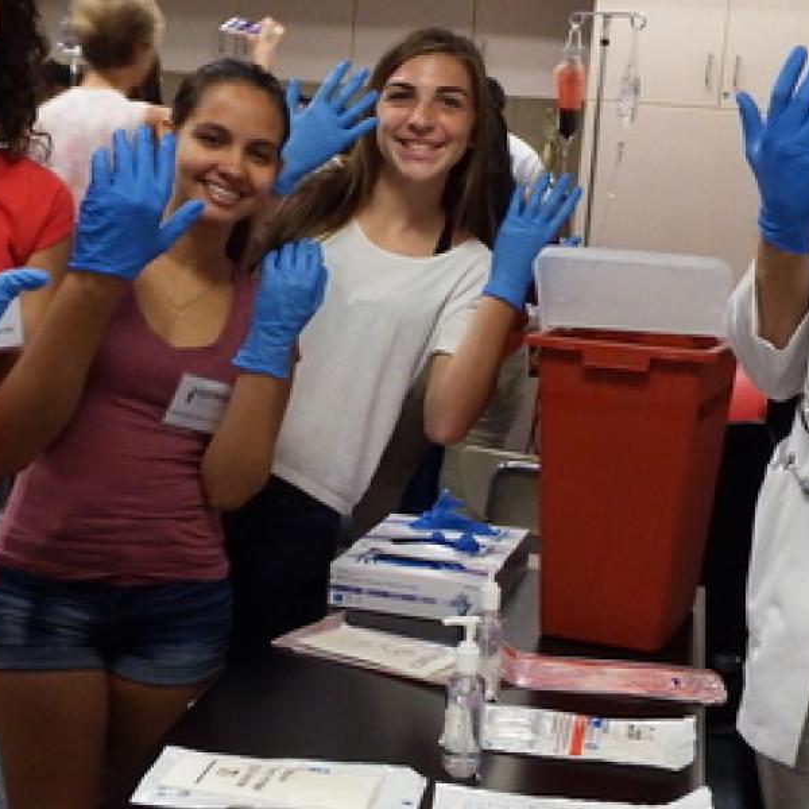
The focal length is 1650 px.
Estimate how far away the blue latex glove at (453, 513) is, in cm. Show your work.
Endpoints: (411, 523), (496, 532)
Actual span ≈ 12.4 cm
Span in the image = √((496 − 411)² + (532 − 523)²) = 85 px
Distance = focal length × actual span / span in the image = 1650 × 12.4 / 85 = 240.7 cm
